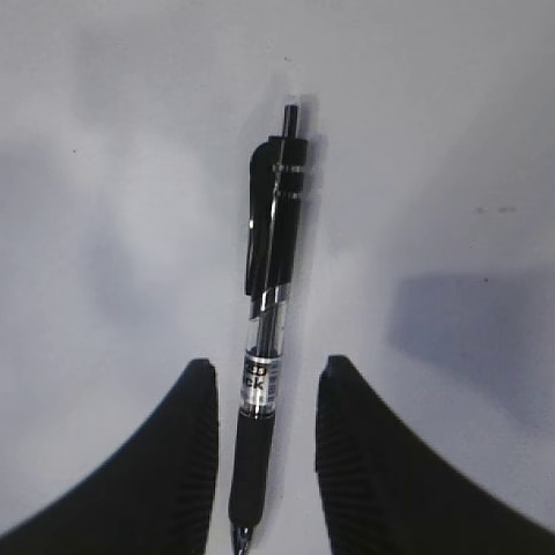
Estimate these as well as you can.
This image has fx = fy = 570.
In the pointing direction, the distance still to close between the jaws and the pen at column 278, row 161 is 0.058 metres.
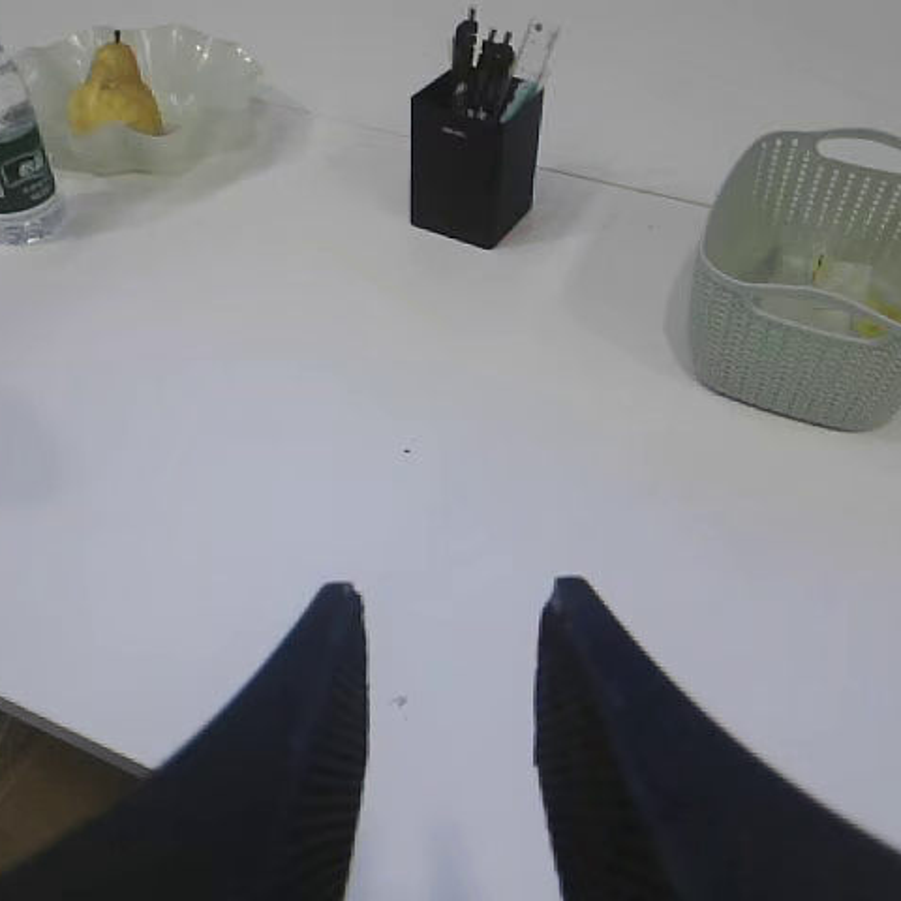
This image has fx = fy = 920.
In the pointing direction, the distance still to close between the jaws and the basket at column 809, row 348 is 0.378 metres.
